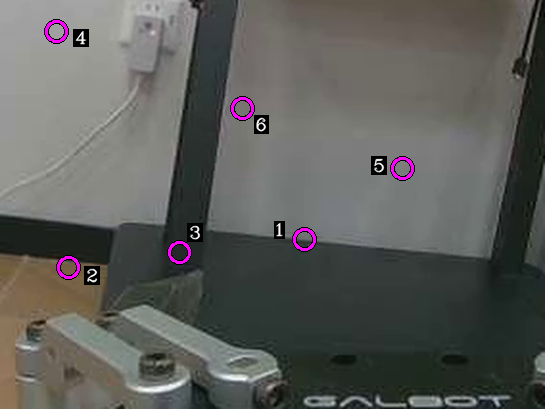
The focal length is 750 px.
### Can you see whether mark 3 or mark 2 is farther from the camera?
Mark 2.

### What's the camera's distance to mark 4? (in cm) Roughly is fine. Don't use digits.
One hundred thirteen centimetres.

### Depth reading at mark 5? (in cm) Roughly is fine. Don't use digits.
One hundred twenty-four centimetres.

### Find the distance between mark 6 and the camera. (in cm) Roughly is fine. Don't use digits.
One hundred eighteen centimetres.

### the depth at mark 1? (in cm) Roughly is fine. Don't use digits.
One hundred twenty-five centimetres.

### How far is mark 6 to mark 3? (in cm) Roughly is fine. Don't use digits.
Thirty-six centimetres.

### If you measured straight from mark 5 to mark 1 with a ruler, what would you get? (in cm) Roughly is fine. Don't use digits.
Twenty centimetres.

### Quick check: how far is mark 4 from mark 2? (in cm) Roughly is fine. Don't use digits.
Thirty-five centimetres.

